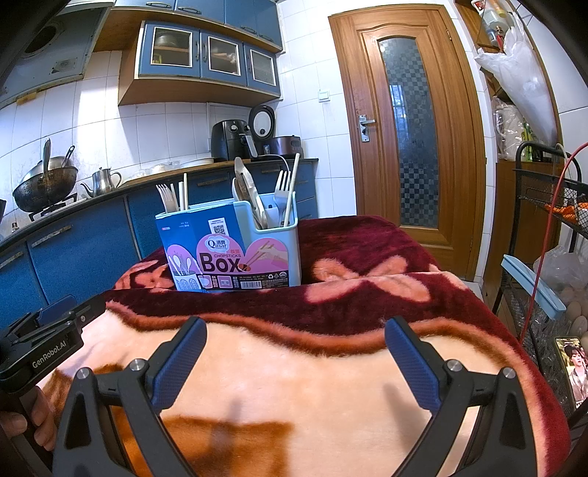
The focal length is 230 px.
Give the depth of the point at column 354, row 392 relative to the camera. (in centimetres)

~12.7 cm.

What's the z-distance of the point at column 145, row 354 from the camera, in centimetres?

~17.1 cm.

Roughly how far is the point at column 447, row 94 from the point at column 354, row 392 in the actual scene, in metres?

~1.511 m.

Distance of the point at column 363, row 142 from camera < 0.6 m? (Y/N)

N.

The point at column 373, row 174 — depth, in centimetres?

~129.2 cm.

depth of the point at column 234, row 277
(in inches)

~10.8 in.

